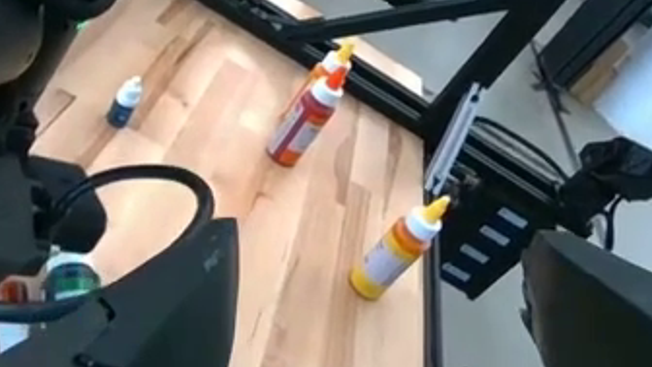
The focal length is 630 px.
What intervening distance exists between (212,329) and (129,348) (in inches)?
0.95

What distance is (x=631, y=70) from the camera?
381.5 cm

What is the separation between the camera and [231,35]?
0.736 meters

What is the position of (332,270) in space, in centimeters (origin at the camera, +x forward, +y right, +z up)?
(56.0, 0.6, -7.6)

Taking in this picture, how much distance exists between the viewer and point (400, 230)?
0.523m

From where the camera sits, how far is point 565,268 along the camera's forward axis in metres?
0.091

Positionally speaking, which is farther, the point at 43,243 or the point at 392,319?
the point at 392,319

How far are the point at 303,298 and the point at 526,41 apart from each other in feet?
1.336

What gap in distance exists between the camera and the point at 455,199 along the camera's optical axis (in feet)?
2.827

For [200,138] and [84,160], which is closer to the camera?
[84,160]

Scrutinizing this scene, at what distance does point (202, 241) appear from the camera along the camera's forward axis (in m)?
0.094

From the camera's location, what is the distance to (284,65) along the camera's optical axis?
757 mm

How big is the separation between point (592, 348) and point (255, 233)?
461 millimetres

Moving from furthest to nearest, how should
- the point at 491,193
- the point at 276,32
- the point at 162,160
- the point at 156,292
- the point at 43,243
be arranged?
the point at 491,193, the point at 276,32, the point at 162,160, the point at 43,243, the point at 156,292

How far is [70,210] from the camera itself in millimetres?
320

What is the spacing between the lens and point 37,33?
0.789 feet

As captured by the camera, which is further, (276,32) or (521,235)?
(521,235)

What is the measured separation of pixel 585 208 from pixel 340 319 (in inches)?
18.89

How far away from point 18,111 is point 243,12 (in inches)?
20.26

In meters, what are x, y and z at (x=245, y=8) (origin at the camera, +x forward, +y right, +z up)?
(0.760, -0.099, 0.215)

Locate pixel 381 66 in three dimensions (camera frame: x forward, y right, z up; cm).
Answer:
(91.7, 8.1, 17.2)

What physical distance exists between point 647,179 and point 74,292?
26.75 inches

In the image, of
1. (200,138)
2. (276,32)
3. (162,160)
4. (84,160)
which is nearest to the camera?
(84,160)
